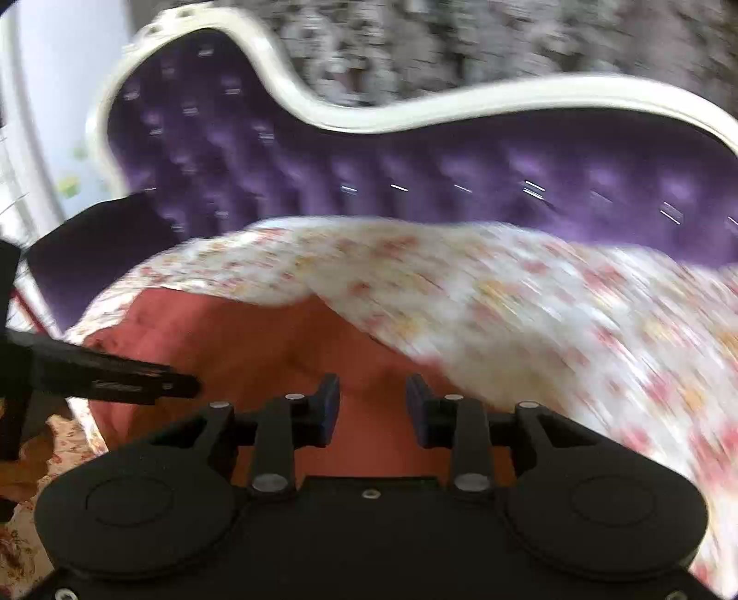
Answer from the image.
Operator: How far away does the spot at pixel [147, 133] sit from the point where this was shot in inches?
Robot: 21.7 in
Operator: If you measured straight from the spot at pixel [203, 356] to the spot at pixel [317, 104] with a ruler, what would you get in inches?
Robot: 17.9 in
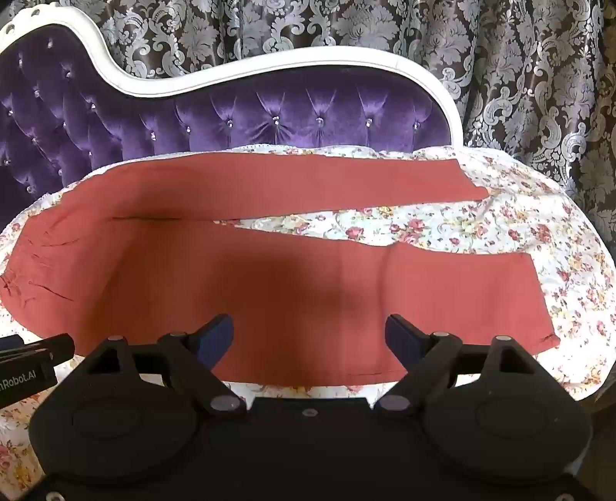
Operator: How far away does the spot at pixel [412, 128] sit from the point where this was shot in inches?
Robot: 20.8 in
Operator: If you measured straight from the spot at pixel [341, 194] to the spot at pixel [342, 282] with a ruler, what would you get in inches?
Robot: 6.6 in
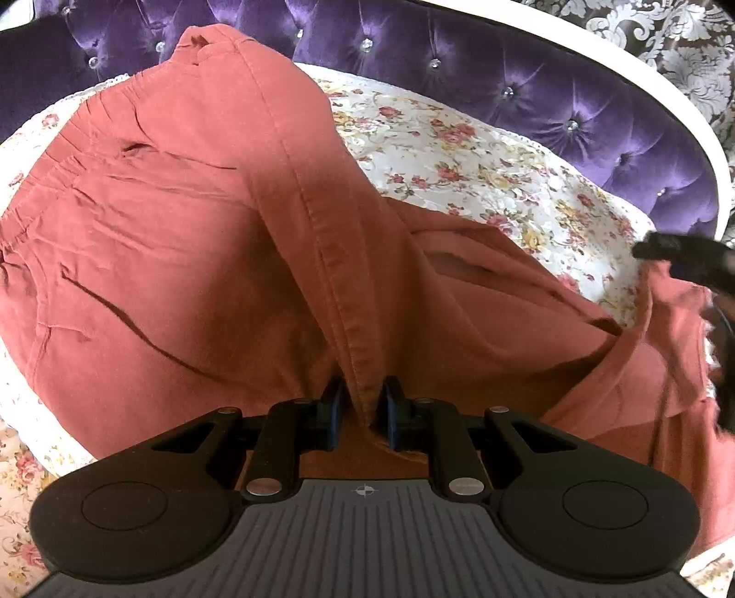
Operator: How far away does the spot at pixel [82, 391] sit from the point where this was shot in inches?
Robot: 4.8 in
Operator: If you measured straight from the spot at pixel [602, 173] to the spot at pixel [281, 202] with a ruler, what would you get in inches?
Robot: 18.3 in
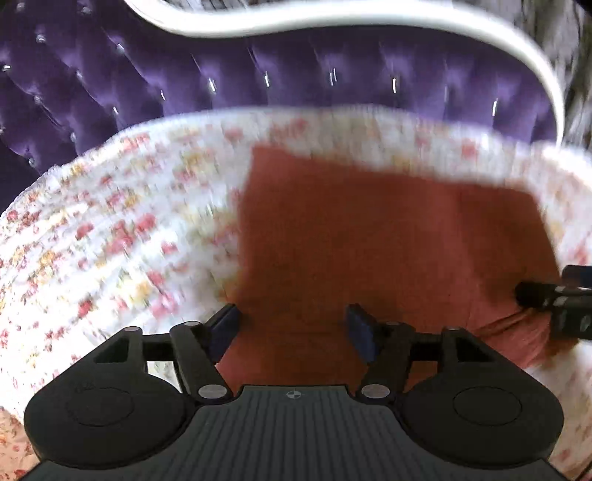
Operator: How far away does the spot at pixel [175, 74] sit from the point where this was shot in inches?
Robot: 13.2 in
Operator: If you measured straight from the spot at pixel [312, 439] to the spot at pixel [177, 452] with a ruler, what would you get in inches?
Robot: 1.1 in
